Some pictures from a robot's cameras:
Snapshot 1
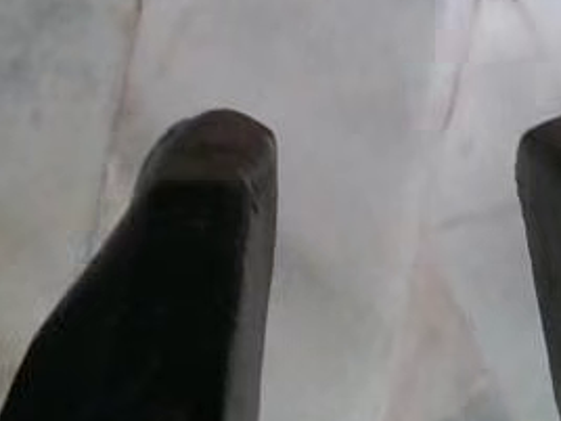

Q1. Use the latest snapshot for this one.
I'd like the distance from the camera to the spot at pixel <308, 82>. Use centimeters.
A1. 65

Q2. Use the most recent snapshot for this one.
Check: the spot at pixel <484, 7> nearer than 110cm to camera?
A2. yes

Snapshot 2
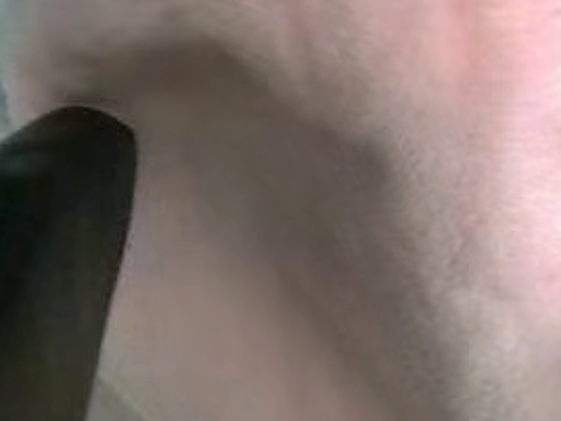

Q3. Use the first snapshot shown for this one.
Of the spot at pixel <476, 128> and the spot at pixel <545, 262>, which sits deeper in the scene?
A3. spot at pixel <476, 128>

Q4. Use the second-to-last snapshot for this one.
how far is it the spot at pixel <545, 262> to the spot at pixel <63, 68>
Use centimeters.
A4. 65

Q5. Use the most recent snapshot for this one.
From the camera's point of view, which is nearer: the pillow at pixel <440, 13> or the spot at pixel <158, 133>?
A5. pillow at pixel <440, 13>

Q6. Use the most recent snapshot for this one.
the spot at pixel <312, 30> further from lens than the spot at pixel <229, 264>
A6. no

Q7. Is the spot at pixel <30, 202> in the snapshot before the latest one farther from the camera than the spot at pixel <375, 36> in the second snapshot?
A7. yes

